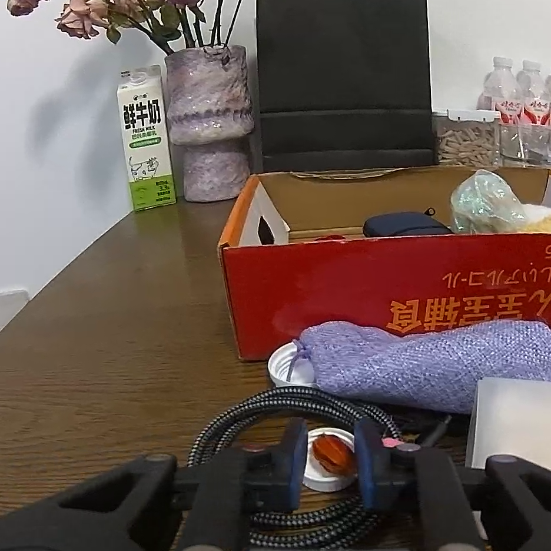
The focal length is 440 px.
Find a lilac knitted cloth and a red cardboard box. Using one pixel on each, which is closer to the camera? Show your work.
Lilac knitted cloth: pixel (435, 371), depth ≈ 18.1 cm
Red cardboard box: pixel (288, 278), depth ≈ 22.9 cm
Comparison: 18.1 < 22.9
Closer: lilac knitted cloth
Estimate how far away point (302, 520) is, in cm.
15.3
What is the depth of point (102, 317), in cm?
32.4
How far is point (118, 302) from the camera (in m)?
0.34
